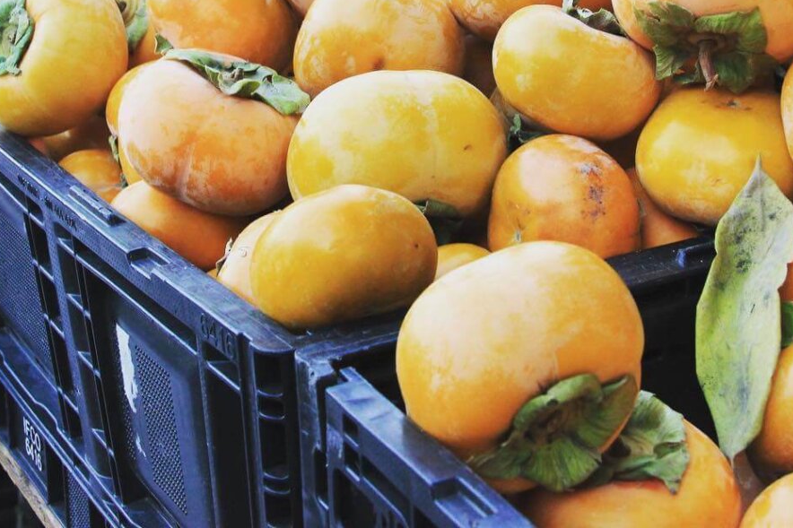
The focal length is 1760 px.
point-to-point distance the persimmon located at x=519, y=353–the dried leaf located at x=745, y=308 (inches):
3.4
camera depth of the point at x=323, y=383 (inches):
22.4
point-to-point distance the point at x=303, y=308–the point at x=179, y=198 (inches):
3.5
